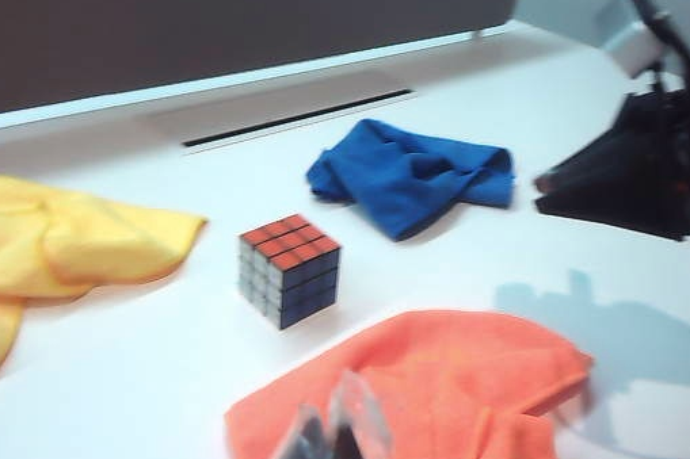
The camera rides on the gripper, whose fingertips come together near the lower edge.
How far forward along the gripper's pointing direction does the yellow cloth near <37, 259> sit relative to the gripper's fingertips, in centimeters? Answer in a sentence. Along where the gripper points, the separation between its tips and the yellow cloth near <37, 259> is 30.5 cm.
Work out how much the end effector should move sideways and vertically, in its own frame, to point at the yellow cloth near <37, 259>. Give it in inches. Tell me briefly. Shift 9.7 in left and 6.9 in down.
